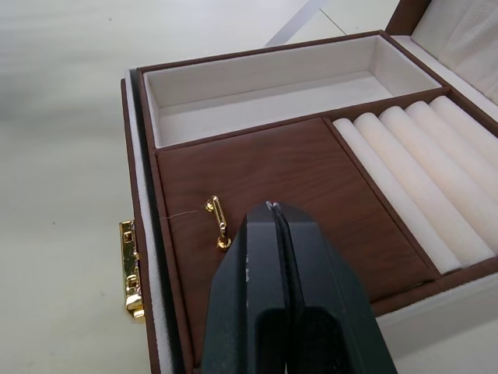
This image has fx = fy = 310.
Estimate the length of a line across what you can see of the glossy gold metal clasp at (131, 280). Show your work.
Actual span: about 3.5 cm
Edges: (126, 221), (135, 321)
Apparent span = sqrt((135 - 126)^2 + (321 - 221)^2) = 100 px
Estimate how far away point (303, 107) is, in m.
0.193
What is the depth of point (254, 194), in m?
0.114
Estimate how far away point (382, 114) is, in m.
0.154
